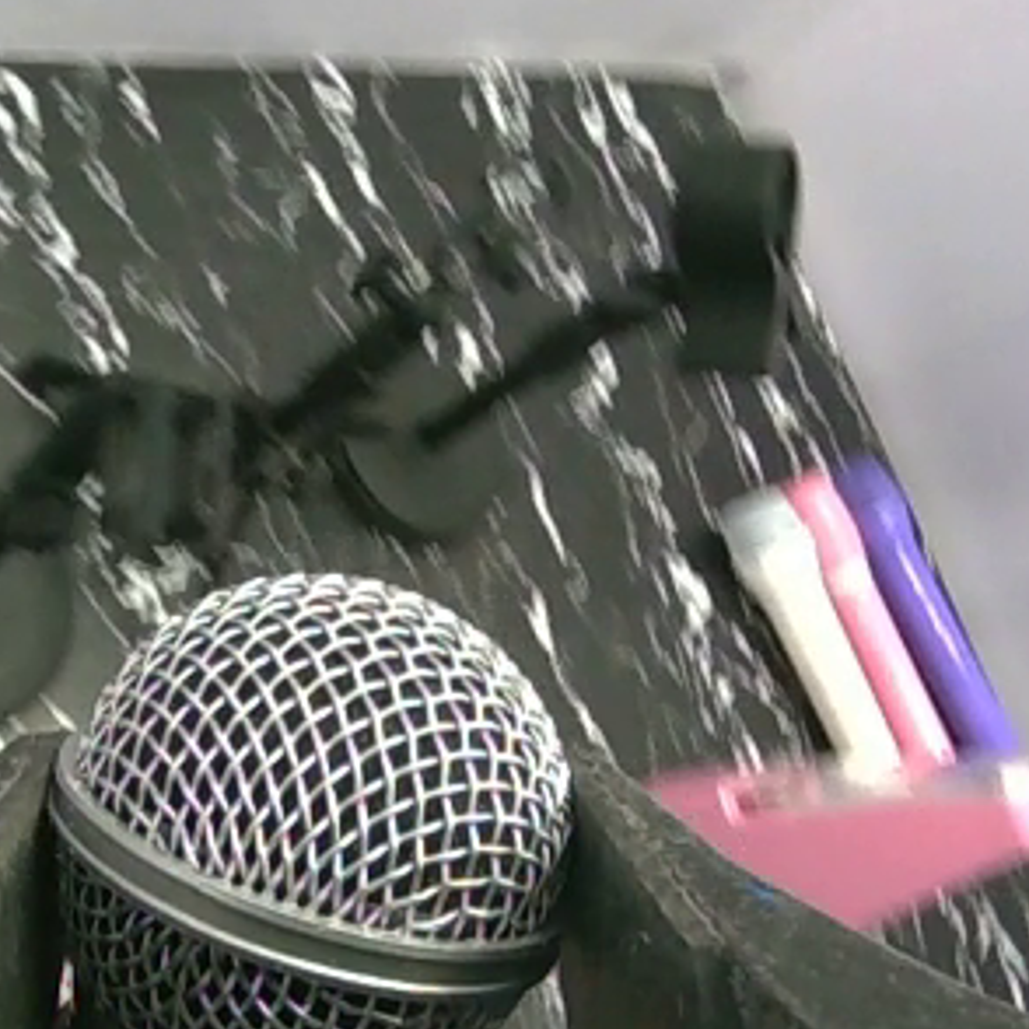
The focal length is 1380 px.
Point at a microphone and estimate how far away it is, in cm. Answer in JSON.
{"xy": [309, 803], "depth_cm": 12.0}
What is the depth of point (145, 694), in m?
0.132
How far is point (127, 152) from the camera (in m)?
0.689
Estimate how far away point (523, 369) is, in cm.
65.3
